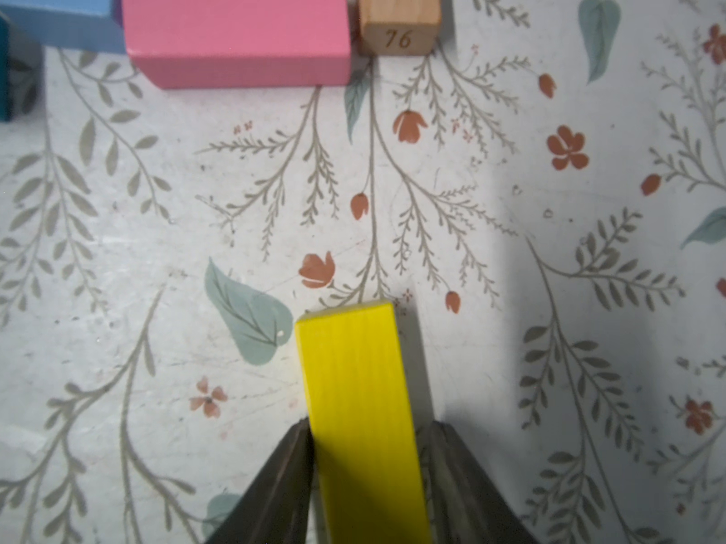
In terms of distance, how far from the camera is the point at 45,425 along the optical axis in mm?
93

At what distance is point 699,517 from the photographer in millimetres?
111

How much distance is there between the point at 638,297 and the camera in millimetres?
111

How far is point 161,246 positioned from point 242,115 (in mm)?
47

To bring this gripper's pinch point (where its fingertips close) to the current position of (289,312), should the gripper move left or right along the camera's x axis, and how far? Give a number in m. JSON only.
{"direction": "left", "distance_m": 0.028}

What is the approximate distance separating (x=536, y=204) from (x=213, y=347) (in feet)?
0.392

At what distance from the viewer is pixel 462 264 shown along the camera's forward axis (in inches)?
4.15

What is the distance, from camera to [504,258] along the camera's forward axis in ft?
0.351

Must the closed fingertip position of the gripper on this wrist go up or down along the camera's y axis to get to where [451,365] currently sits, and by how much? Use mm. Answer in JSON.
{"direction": "up", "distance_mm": 19}

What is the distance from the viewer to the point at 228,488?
9.7cm

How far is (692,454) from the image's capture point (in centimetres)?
11.2

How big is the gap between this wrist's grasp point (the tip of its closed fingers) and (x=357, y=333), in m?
0.035

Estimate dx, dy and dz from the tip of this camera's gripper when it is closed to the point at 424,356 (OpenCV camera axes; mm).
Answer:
(16, -22, 8)

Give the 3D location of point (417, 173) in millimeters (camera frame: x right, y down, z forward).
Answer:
(19, -32, 105)

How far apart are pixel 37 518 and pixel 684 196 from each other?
240 mm

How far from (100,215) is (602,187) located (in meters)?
0.172

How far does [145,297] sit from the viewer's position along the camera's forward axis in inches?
3.79

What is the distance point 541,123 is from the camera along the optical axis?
0.359 ft

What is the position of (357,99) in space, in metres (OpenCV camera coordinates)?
(-0.002, -0.055, 0.104)

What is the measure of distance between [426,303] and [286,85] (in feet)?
0.268

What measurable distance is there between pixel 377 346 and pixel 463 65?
9.7cm

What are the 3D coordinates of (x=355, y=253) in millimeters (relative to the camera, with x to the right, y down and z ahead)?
(-3, -6, 102)
